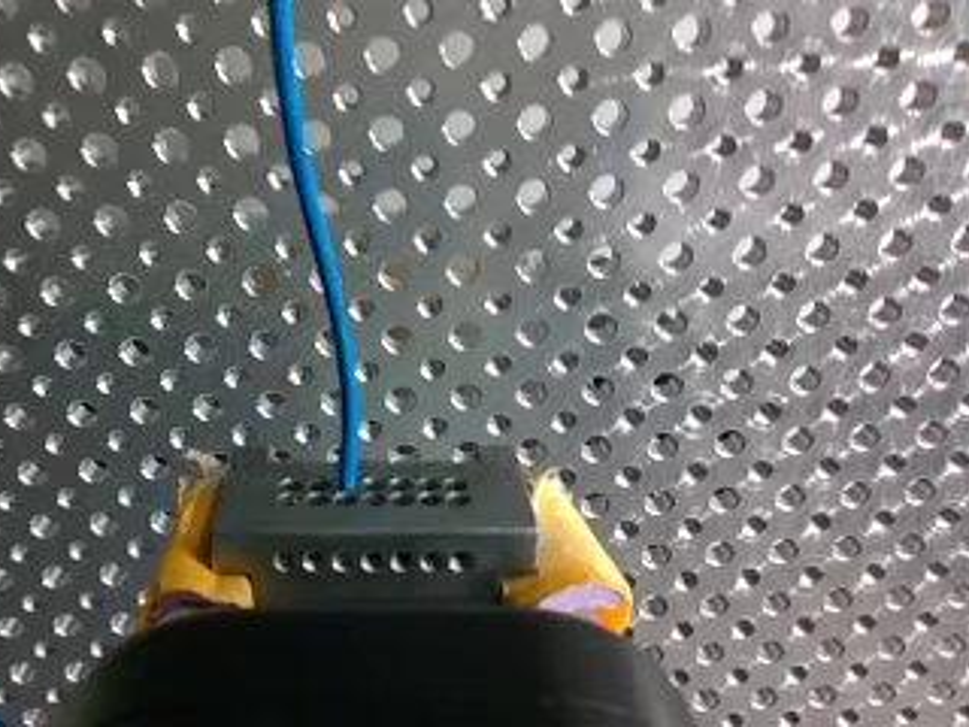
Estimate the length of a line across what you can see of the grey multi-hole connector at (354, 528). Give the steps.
Actual size ~ 4.1 cm
Edges: (213, 530), (533, 526)
Apparent size = sqrt((533 - 213)**2 + (530 - 526)**2) = 320 px
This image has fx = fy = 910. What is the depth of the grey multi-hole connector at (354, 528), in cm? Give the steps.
Distance = focal length * actual size / apparent size = 910 * 4.1 / 320 = 11.7 cm
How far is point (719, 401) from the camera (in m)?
0.278
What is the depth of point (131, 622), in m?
0.321
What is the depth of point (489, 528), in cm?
11.5
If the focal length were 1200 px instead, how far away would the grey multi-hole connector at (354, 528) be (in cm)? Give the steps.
Distance = focal length * actual size / apparent size = 1200 * 4.1 / 320 = 15.4 cm
